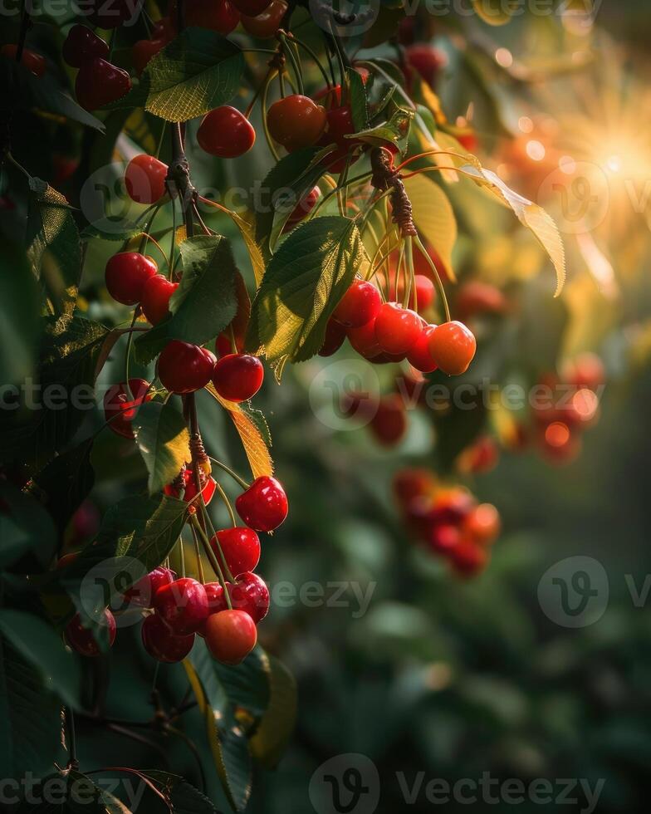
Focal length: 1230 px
Determine whether the ripe cherry seen at (x=296, y=121) is wider than 0.01 meters. yes
Longest side of the cherry stem seen at (x=436, y=277) — how long? 0.035 meters
How much jaw opening does the green leaf seen at (x=305, y=287) require? 0.028 meters
how far away is the ripe cherry seen at (x=296, y=121) from the camera in this shot 0.469 meters
